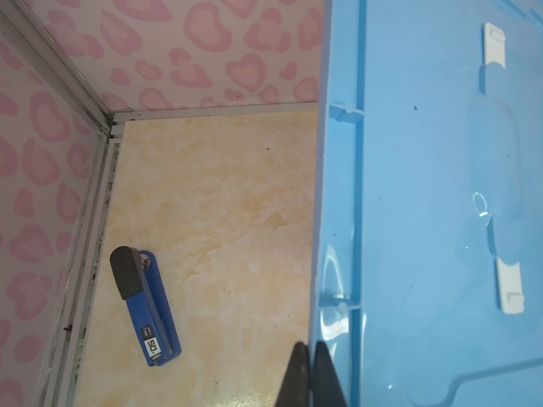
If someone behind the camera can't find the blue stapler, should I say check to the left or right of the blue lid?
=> left
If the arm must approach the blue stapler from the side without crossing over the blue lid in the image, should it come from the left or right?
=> left
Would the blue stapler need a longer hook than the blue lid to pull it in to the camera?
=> yes
